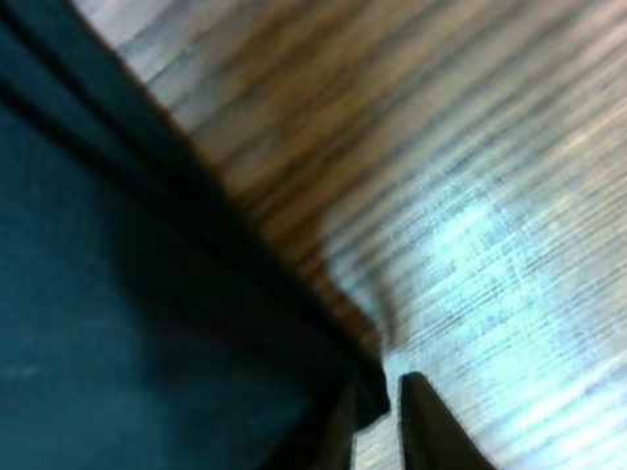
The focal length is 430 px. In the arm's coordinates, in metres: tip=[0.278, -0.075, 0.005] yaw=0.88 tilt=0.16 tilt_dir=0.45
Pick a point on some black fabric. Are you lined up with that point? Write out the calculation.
Black fabric: pixel (155, 352)
Spot straight below the gripper: (368, 359)
Offset right in the image: about -0.048 m
Offset up in the image: about 0.008 m
Image right, in the arm's axes = (cos(yaw), sin(yaw)) = (cos(0.88), sin(0.88)) = (0.637, 0.771)
Image up, in the arm's axes = (-sin(yaw), cos(yaw)) = (-0.771, 0.637)
Move = offset right * image right + offset up * image up = -0.048 * (0.637, 0.771) + 0.008 * (-0.771, 0.637) = (-0.037, -0.032) m
Target = tip + move = (0.278, -0.075) + (-0.037, -0.032) = (0.241, -0.107) m
Distance to move = sqrt((-0.037)^2 + (-0.032)^2) = 0.049 m
Lined up (within 0.02 m)? 0.049 >= 0.02, so no
